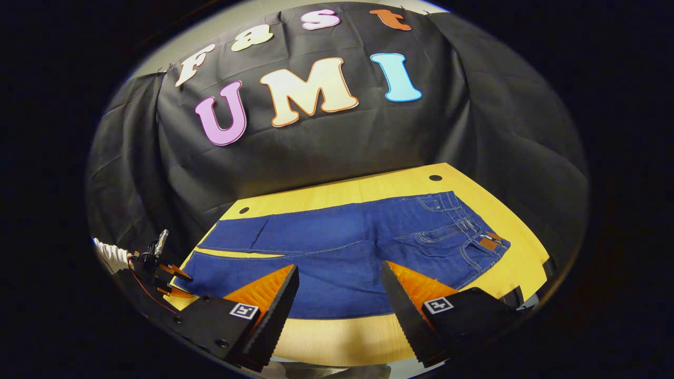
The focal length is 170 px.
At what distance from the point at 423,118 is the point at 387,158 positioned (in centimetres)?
28.8

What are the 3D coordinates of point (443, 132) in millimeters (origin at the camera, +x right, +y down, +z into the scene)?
(518, -339, 663)

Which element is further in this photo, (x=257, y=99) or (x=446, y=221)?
(x=257, y=99)

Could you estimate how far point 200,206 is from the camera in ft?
2.644

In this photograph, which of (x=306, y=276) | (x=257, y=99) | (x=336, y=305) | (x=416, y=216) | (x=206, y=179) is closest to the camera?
(x=336, y=305)

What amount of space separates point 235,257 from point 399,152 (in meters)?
0.784

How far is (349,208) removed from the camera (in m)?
0.536

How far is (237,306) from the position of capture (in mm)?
66

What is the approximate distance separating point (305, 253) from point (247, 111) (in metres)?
0.696

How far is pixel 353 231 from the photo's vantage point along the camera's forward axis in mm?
435

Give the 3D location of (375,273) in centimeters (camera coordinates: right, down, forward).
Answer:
(7.7, 18.3, 30.1)

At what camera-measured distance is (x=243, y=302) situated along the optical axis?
76mm

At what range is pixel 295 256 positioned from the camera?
39.0 cm

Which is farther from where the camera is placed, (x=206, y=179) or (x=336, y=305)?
(x=206, y=179)

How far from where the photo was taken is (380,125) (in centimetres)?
64.5

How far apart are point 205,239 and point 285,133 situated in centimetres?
61.3

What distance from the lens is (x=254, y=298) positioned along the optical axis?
8.3 cm

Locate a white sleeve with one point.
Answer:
(110,255)
